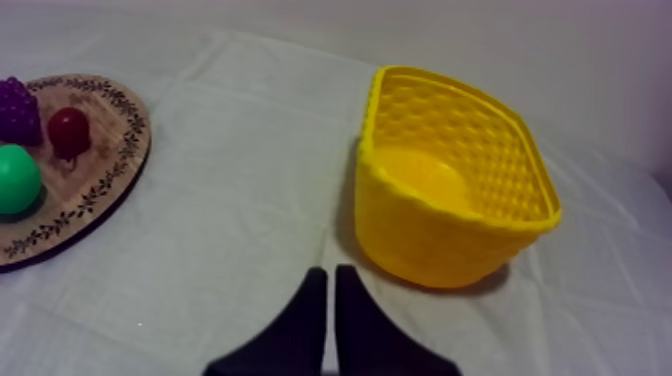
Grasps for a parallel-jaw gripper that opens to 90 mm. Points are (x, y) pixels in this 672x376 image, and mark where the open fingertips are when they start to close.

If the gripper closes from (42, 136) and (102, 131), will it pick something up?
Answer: Yes

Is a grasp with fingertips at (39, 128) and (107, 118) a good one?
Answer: No

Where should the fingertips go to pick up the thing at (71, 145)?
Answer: [[35, 143], [106, 132]]

